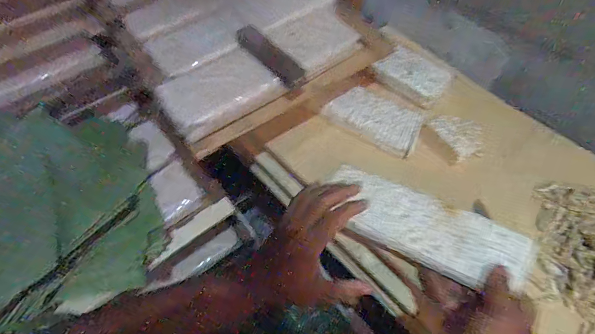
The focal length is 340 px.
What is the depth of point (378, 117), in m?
0.585
